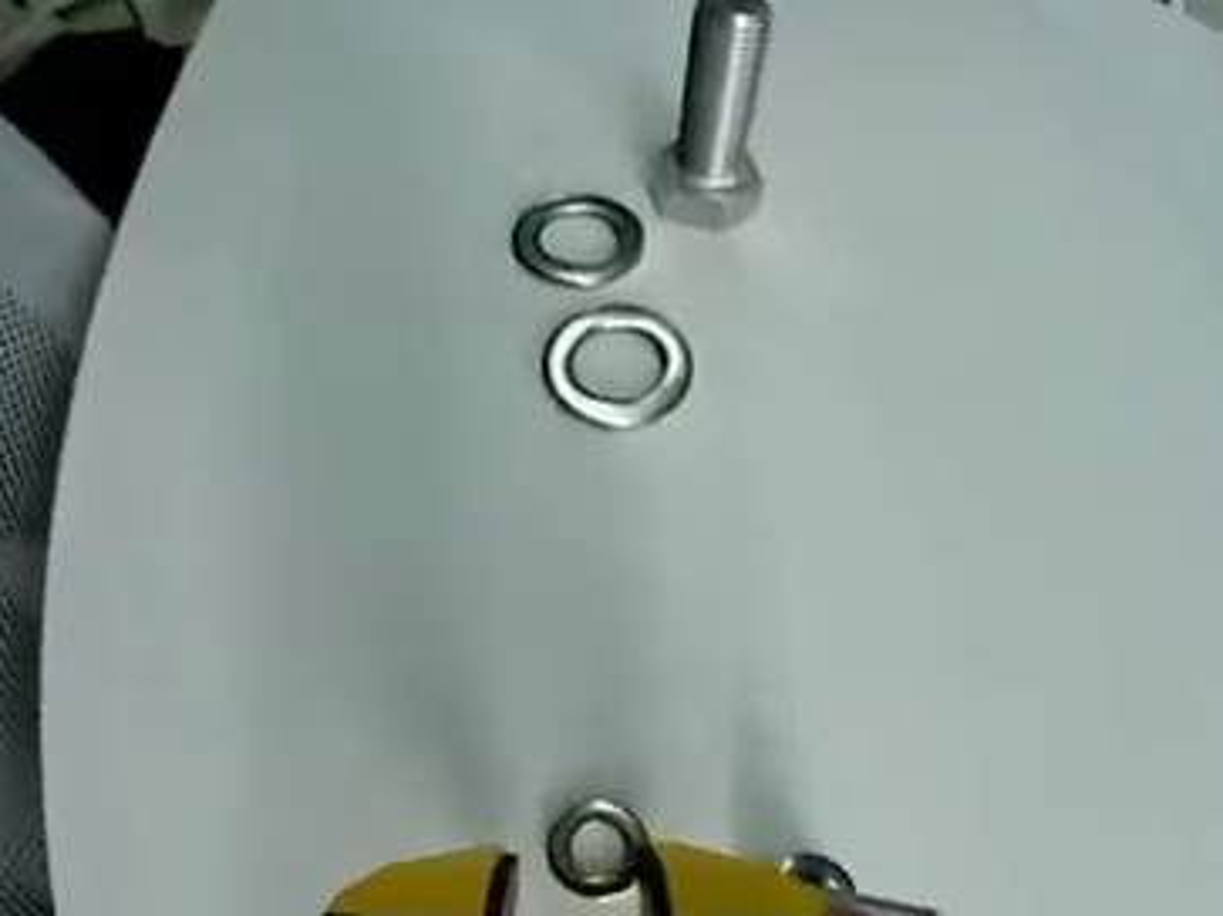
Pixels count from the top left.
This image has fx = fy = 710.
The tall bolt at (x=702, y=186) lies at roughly 6.9 inches from the camera.
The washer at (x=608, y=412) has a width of 1.4 inches.
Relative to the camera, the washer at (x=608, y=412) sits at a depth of 6.3 inches.
